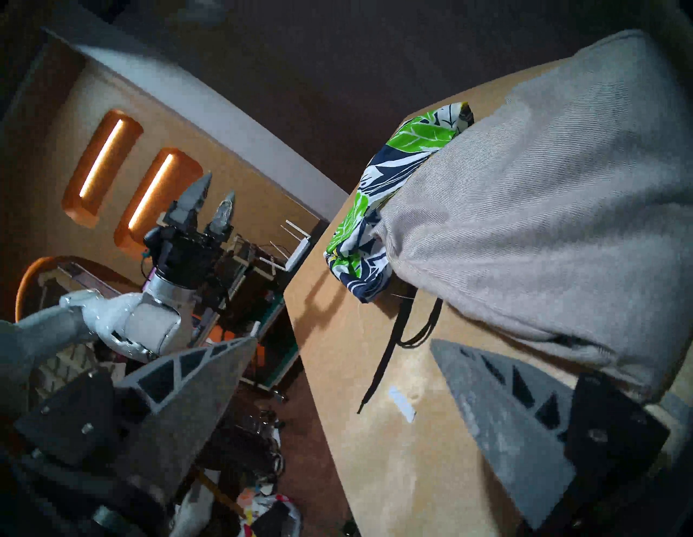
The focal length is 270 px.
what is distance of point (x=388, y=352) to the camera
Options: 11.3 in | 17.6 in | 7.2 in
11.3 in
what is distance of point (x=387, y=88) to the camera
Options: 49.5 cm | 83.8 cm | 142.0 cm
142.0 cm
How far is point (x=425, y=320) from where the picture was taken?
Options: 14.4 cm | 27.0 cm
27.0 cm
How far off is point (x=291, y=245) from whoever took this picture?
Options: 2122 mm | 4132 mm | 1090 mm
2122 mm
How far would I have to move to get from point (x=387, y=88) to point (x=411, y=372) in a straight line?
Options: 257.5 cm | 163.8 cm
163.8 cm
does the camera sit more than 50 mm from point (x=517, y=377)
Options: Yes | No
Yes
